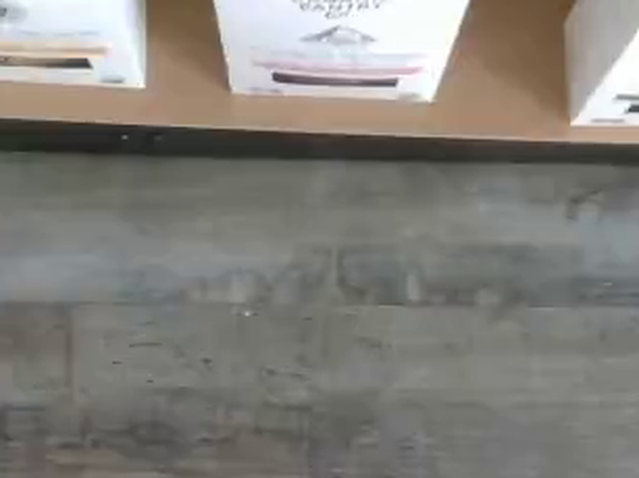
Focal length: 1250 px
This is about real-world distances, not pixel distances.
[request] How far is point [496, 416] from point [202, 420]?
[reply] Looks like 18.4 centimeters.
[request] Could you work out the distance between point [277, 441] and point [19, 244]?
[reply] About 20.4 centimeters apart.
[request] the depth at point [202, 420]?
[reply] Roughly 77.7 centimeters.
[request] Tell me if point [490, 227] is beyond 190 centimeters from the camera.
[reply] no
